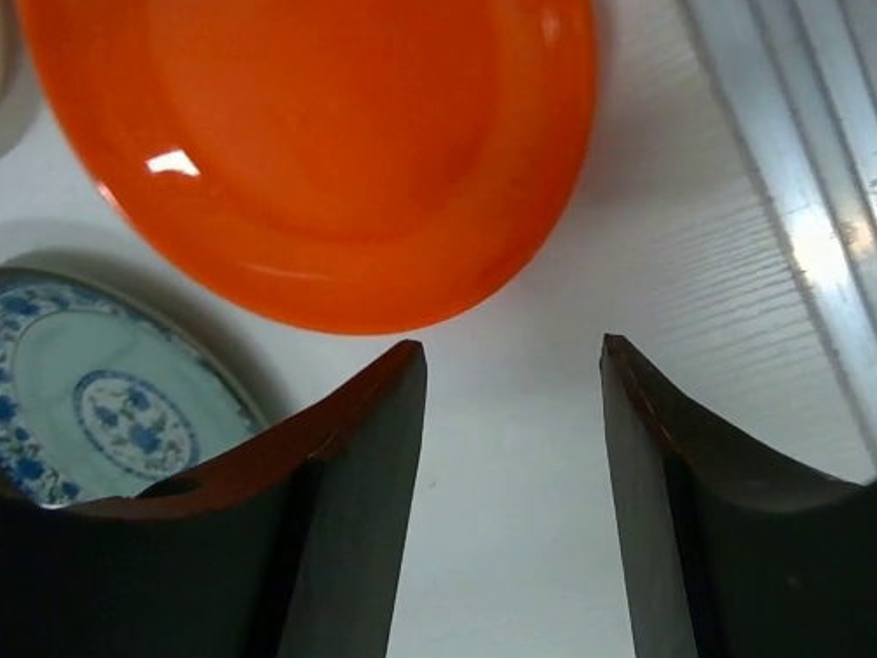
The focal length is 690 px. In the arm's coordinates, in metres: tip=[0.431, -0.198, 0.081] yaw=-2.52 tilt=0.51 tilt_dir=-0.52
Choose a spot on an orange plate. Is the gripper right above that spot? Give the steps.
Orange plate: at (314, 49)
Spot straight below the gripper: (558, 261)
Offset right in the picture ≈ -0.063 m
Offset up in the picture ≈ 0.058 m
Picture right, in the arm's axes = (cos(yaw), sin(yaw)) = (cos(-2.52), sin(-2.52)) = (-0.813, -0.582)
Picture up, in the arm's axes = (-sin(yaw), cos(yaw)) = (0.582, -0.813)
Move = offset right × picture right + offset up × picture up = -0.063 × (-0.813, -0.582) + 0.058 × (0.582, -0.813) = (0.085, -0.010) m
Target = tip + move = (0.431, -0.198) + (0.085, -0.010) = (0.516, -0.208) m
Length of the move = √(0.085² + (-0.010)²) = 0.086 m
Lined up (within 0.02 m)? 0.086 ≥ 0.02, so no
